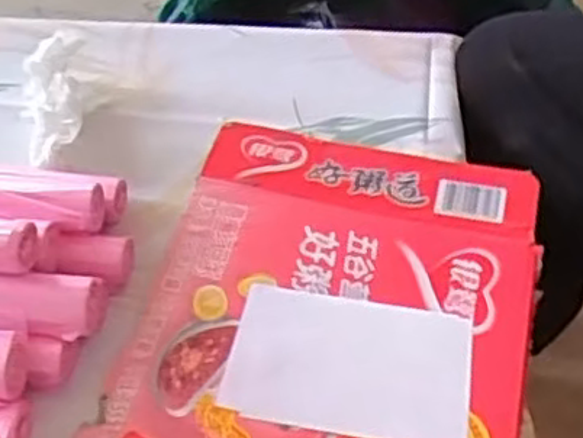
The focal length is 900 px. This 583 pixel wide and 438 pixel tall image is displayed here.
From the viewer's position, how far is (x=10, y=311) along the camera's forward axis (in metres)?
0.43

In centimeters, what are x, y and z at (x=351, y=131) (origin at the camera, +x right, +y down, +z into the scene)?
(3.8, -5.6, 57.6)

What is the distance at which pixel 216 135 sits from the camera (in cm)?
56.8

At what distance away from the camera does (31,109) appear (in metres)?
0.56

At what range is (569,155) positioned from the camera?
1.834 feet

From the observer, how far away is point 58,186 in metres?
0.49

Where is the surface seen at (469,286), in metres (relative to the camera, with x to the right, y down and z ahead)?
(0.095, 0.036, 0.495)

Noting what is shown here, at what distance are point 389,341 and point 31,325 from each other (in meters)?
0.18

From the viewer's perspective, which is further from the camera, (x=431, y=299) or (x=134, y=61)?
(x=134, y=61)

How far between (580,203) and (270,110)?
19.9cm

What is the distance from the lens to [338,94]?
0.59m

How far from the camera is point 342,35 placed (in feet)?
2.07

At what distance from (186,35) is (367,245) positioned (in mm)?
228

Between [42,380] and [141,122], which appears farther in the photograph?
[141,122]

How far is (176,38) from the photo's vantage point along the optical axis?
638mm

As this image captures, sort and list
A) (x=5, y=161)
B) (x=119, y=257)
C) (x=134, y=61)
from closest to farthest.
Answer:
1. (x=119, y=257)
2. (x=5, y=161)
3. (x=134, y=61)

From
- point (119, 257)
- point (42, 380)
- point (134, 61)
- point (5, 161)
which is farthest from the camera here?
point (134, 61)

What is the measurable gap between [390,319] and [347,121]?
0.503ft

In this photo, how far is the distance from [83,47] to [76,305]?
0.23 m

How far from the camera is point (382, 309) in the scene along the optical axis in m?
0.48

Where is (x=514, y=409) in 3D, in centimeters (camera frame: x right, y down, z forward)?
(10.6, 9.1, 44.6)

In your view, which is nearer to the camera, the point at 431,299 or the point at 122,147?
the point at 431,299

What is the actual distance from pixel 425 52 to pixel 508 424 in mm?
278
